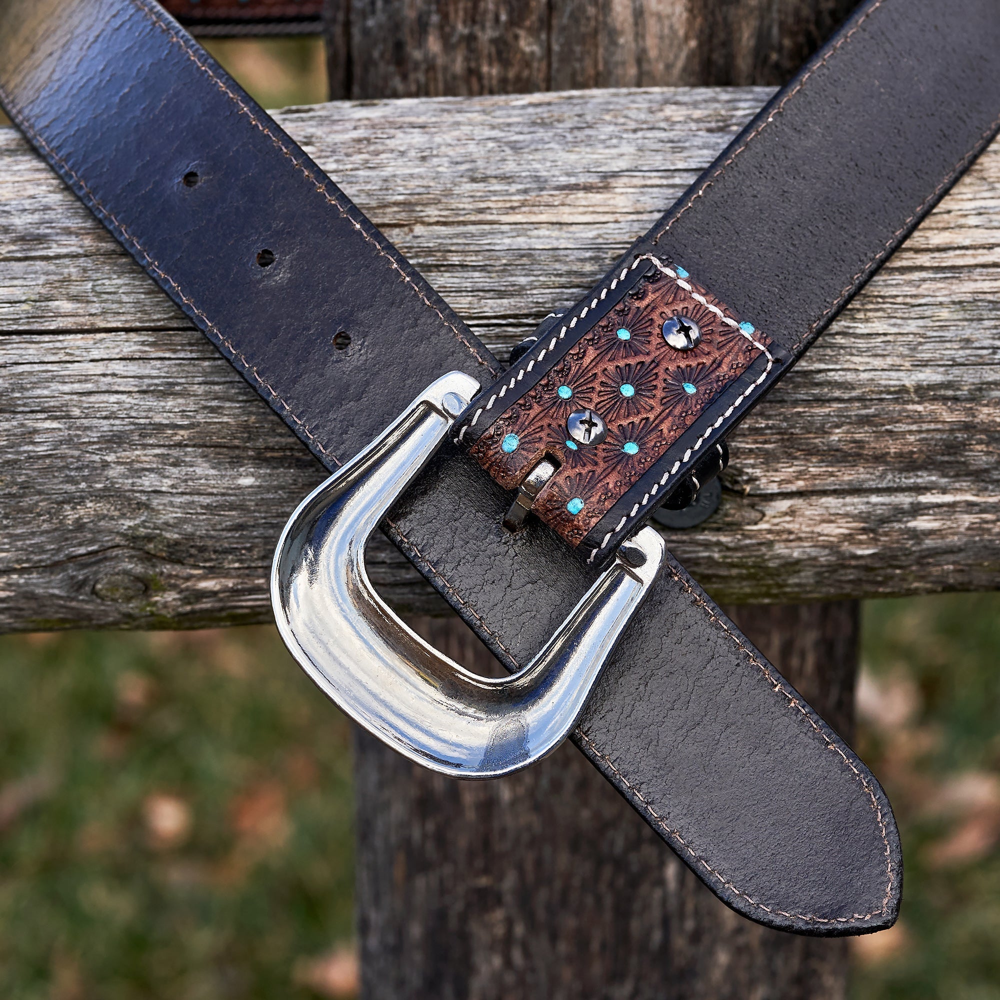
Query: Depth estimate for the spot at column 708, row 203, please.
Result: 29.7cm from the camera.
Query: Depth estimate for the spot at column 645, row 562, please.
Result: 28.5cm from the camera.
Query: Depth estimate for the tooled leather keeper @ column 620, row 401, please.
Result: 28.1cm from the camera.
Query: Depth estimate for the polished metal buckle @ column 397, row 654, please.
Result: 27.5cm from the camera.
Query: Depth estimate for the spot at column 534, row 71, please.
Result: 34.1cm from the camera.
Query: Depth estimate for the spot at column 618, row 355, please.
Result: 28.2cm from the camera.
